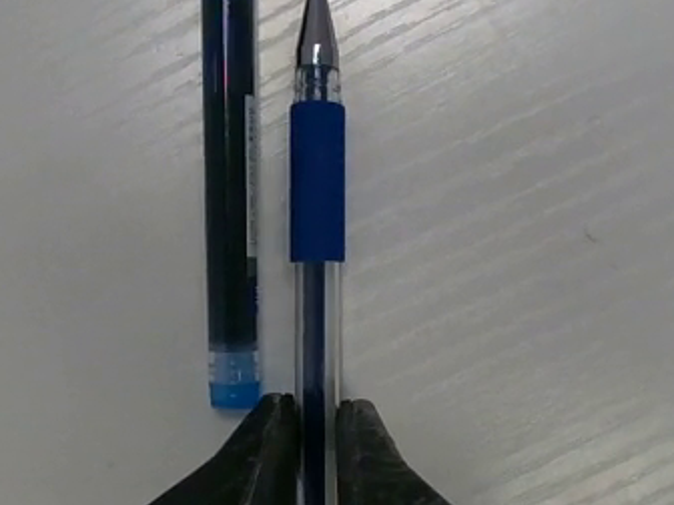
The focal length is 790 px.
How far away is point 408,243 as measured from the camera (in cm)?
14.9

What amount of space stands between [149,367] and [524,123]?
0.277 ft

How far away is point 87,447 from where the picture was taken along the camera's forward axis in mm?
146

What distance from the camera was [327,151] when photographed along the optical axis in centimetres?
14.6

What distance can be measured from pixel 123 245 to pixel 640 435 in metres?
0.105

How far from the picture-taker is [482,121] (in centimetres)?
15.1

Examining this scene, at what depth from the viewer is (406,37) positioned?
15.1cm

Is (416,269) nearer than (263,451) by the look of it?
No

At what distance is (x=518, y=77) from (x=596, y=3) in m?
0.021

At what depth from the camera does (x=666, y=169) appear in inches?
5.92

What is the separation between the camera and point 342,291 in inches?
5.83

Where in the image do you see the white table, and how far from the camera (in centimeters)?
(664,137), 15.1 centimeters

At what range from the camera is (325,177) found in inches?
5.73

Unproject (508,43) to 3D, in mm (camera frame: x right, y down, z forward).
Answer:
(32, -39, 151)

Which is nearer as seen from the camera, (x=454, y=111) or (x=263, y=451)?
(x=263, y=451)

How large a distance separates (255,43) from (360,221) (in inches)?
1.50

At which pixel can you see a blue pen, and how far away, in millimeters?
(317, 237), 145 millimeters

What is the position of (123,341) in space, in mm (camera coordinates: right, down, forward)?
(-40, 17, 147)
